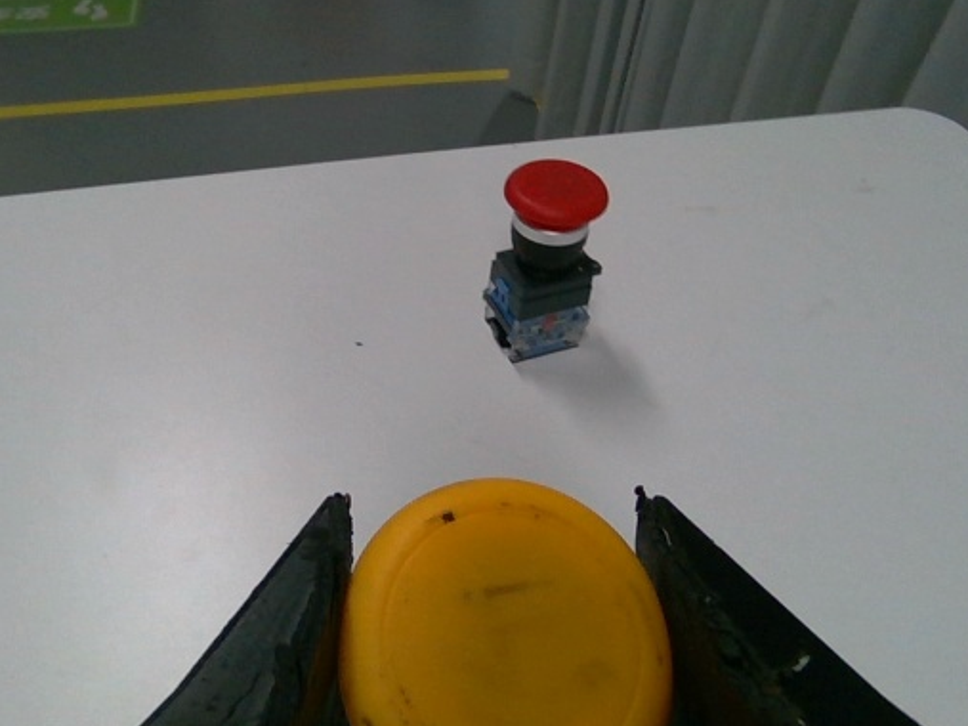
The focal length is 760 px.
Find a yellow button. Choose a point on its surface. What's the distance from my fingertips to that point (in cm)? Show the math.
Where the fingertips would meet: pixel (473, 523), depth ≈ 10.0 cm
Yellow button: pixel (506, 640), depth ≈ 7.9 cm
Ahead = object depth - fingertip depth = 7.9 - 10.0 = -2.1 cm
Right of the fingertips ≈ 0.2 cm
Down from the fingertips ≈ 0.7 cm
Total distance = sqrt(ahead^2 + right^2 + down^2) = sqrt((-2.1)^2 + 0.2^2 + 0.7^2) = 2.2 cm
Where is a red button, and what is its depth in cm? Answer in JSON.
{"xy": [547, 277], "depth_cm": 29.2}
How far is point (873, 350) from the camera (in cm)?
32.6
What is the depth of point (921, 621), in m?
0.241
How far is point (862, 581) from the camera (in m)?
0.250
